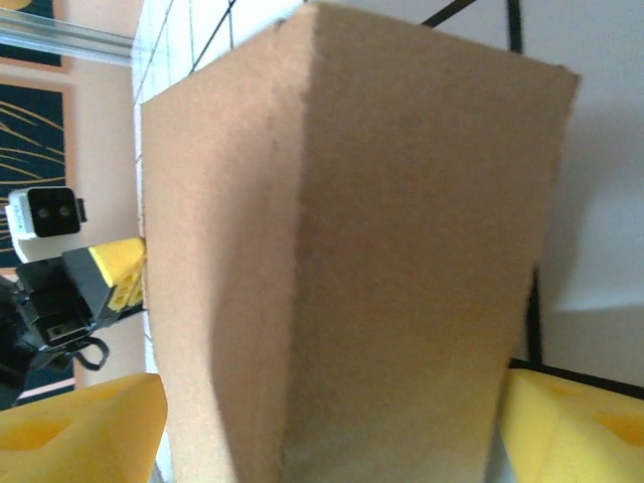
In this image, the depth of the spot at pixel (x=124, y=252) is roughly 29.9 centimeters.
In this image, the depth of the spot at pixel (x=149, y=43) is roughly 53.6 centimeters.
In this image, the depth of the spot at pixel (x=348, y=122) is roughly 5.6 centimeters.
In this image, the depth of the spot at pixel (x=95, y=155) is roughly 71.8 centimeters.
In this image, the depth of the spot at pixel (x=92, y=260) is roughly 29.5 centimeters.
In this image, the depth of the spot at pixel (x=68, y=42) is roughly 69.2 centimeters.
